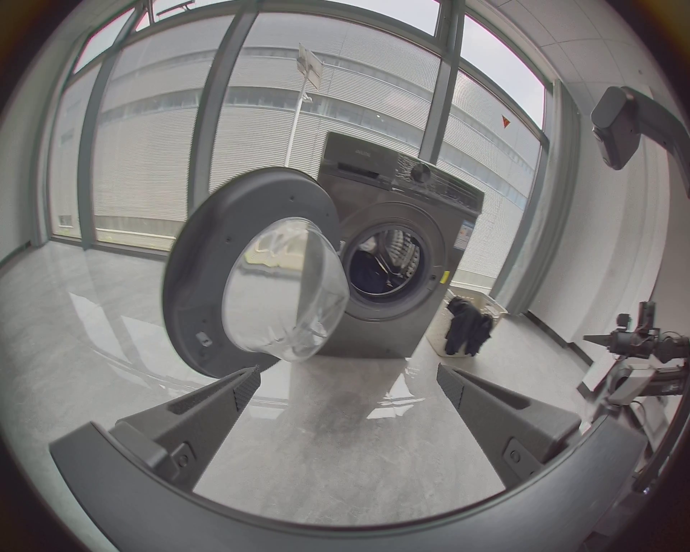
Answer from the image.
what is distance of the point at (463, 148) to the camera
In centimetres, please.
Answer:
116.6
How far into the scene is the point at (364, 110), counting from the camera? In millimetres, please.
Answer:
977
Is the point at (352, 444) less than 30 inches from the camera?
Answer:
yes
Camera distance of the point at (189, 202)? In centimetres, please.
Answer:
93.3
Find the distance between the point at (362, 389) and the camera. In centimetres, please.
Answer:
69.1
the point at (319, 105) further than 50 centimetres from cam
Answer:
yes
